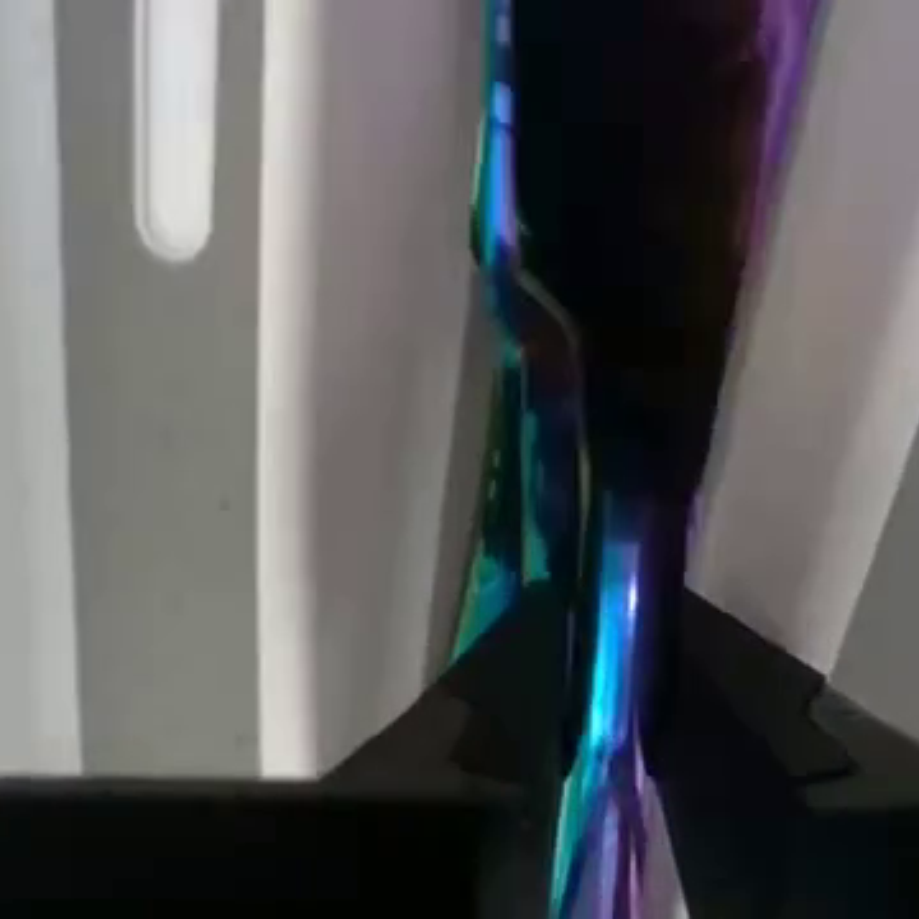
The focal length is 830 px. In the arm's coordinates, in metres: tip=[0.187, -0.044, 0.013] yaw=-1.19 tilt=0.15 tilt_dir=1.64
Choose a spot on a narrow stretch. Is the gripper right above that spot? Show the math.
Narrow stretch: pixel (603, 626)
Spot straight below the gripper: (607, 602)
Gap right in the image ≈ 0.000 m
Gap up in the image ≈ 0.004 m
Image right, in the arm's axes = (cos(yaw), sin(yaw)) = (cos(-1.19), sin(-1.19)) = (0.372, -0.928)
Image up, in the arm's axes = (-sin(yaw), cos(yaw)) = (0.928, 0.372)
Move = gap right × image right + gap up × image up = 0.000 × (0.372, -0.928) + 0.004 × (0.928, 0.372) = (0.004, 0.001) m
Target = tip + move = (0.187, -0.044) + (0.004, 0.001) = (0.191, -0.043) m
Length of the move = √(0.004² + 0.001²) = 0.004 m
Lined up (within 0.02 m)? 0.004 < 0.02, so yes
